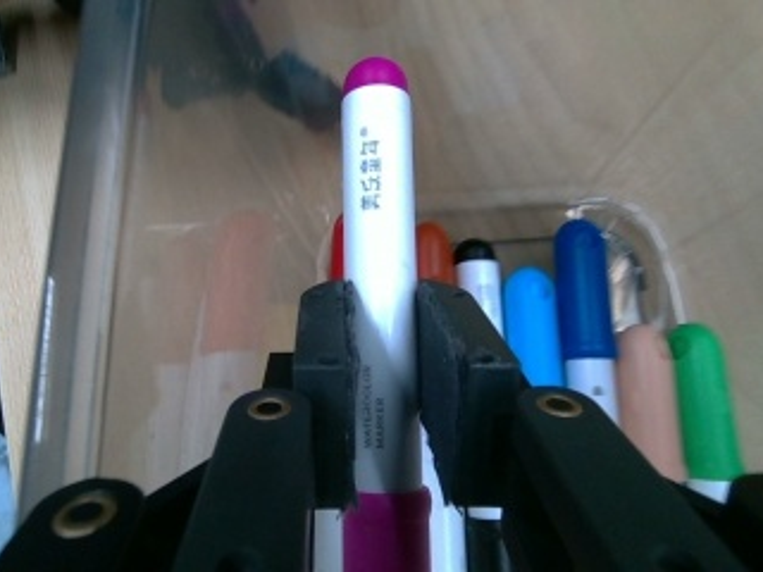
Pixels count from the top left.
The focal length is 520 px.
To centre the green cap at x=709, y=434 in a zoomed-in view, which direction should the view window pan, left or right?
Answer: Right
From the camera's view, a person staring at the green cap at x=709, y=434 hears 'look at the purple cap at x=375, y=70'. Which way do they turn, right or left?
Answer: Left
